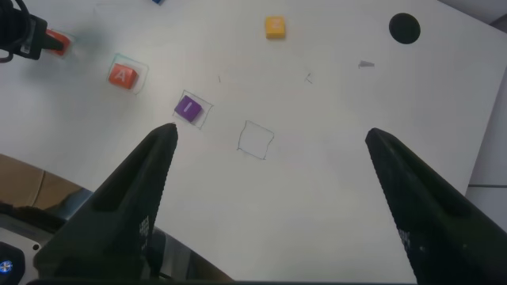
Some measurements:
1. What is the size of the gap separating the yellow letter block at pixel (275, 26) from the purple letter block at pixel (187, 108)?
16.1 cm
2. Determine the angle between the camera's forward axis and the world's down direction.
9 degrees
